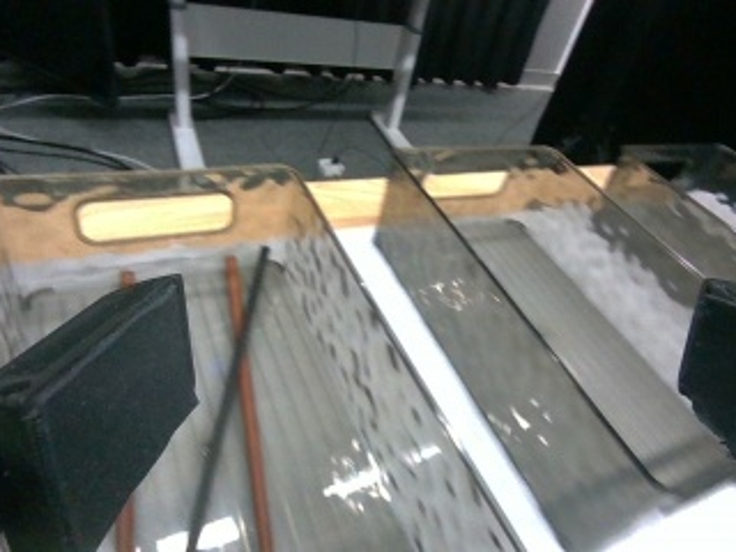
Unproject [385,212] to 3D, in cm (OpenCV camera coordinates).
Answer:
(1.3, -4.6, 36.4)

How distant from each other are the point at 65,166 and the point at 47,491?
158.7cm

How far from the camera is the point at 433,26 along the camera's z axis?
82.37 inches

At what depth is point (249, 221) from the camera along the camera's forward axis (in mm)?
317

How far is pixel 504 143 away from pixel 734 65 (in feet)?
3.112

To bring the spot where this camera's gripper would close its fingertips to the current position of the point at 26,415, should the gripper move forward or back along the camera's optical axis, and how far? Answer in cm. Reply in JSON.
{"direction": "back", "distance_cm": 5.8}

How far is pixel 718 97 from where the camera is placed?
115.6cm

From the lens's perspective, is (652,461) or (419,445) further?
(652,461)

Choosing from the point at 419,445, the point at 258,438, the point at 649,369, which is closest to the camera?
the point at 419,445

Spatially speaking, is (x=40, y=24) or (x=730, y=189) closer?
(x=730, y=189)

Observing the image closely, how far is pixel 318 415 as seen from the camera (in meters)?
0.266

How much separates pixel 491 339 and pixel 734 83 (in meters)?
1.256

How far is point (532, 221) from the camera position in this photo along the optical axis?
43.7 centimetres

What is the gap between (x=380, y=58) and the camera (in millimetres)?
1693

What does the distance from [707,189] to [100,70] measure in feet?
4.706

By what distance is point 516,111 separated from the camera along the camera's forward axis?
90.99 inches

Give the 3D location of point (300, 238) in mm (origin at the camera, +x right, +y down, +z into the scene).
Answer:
(-41, -23, 307)

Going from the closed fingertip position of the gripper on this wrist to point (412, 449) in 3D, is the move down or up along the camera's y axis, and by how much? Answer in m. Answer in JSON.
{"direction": "down", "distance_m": 0.069}

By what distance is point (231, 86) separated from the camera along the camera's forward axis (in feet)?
6.199

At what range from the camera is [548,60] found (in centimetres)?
257.0

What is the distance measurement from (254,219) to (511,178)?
8.54 inches

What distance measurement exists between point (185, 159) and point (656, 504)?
148.2cm

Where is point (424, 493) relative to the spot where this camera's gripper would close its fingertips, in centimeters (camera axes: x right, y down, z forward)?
(0.9, 8.6, 9.8)

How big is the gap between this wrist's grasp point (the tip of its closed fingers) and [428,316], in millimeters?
219

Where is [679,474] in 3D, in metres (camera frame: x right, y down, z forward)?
(0.183, 0.117, 0.283)

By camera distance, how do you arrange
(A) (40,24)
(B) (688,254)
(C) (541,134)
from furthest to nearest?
(C) (541,134) → (A) (40,24) → (B) (688,254)

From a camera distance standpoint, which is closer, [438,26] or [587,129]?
[587,129]
